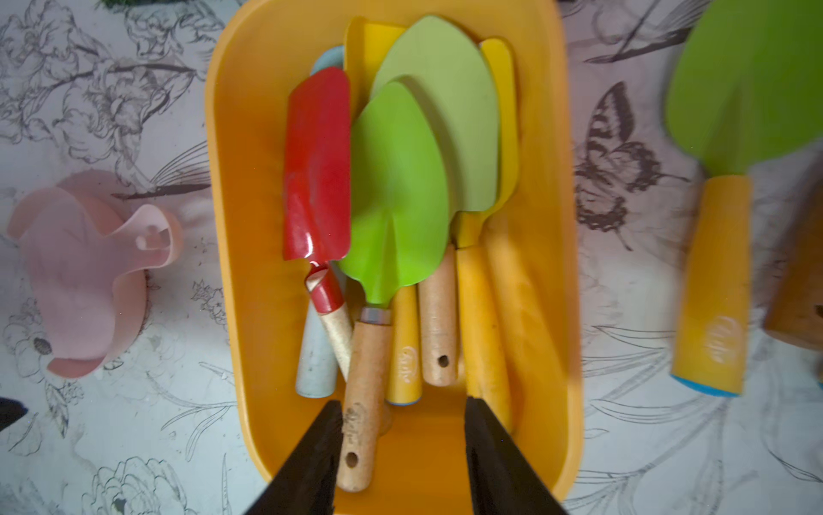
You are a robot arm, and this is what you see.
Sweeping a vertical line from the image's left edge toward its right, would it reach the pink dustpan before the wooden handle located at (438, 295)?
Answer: Yes.
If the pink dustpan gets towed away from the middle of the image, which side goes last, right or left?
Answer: Right.
